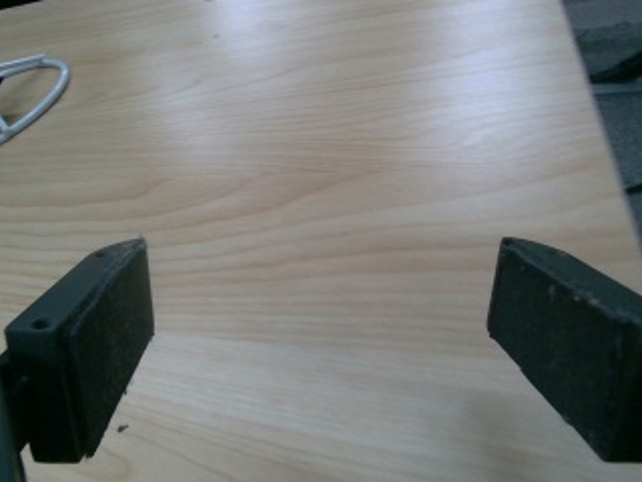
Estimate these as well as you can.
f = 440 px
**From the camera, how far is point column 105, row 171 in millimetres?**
Roughly 243 millimeters

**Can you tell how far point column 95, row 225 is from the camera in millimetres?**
Roughly 214 millimeters

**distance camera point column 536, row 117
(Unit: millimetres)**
Roughly 197 millimeters

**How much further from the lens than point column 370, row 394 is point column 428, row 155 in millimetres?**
Roughly 60 millimeters

